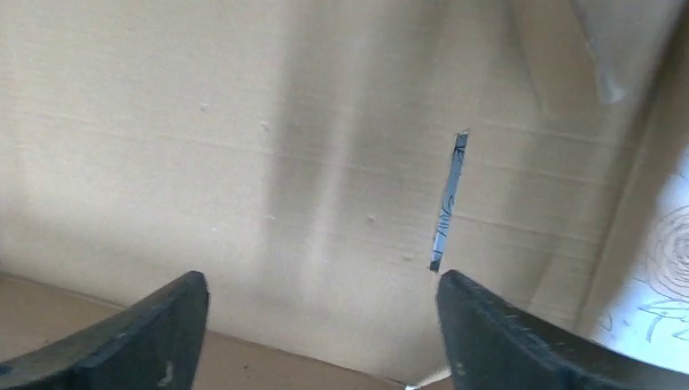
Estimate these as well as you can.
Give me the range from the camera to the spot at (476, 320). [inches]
4.5
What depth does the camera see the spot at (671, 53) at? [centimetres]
18.6
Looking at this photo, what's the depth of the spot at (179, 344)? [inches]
4.6
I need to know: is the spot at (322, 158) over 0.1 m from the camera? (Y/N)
Y
